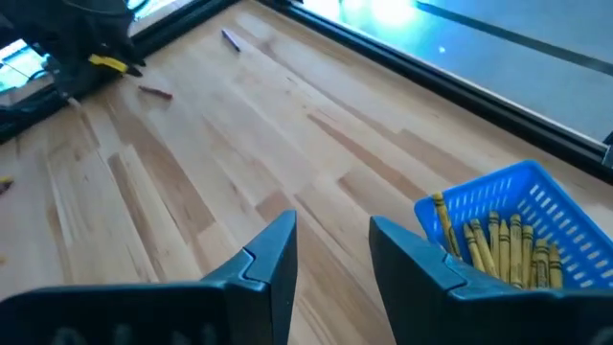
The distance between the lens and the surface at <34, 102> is 58.7 centimeters.
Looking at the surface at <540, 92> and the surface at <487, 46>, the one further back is the surface at <487, 46>.
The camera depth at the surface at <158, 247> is 37.0 centimeters.
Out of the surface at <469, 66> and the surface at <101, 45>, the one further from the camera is the surface at <469, 66>.
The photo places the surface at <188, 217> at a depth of 38.6 centimeters.
